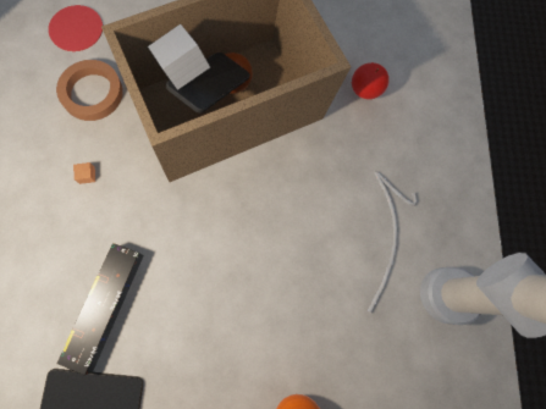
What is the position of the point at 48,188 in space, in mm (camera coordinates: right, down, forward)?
(-381, -27, 641)

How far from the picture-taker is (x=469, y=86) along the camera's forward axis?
0.78 metres

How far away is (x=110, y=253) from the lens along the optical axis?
59.3cm

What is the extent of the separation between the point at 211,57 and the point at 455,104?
461mm

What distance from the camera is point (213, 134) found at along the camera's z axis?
56.3cm

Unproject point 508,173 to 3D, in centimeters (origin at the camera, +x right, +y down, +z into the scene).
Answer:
(97.6, -13.3, 175.0)

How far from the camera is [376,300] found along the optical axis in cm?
66.0

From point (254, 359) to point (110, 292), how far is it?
0.24 metres

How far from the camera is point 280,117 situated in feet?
2.04

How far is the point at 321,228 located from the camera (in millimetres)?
682

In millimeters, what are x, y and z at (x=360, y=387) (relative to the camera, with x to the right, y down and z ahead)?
(130, 276, 633)

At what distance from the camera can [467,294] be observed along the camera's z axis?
1.902 feet

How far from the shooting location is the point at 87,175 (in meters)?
0.63

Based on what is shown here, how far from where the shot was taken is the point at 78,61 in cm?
67.4
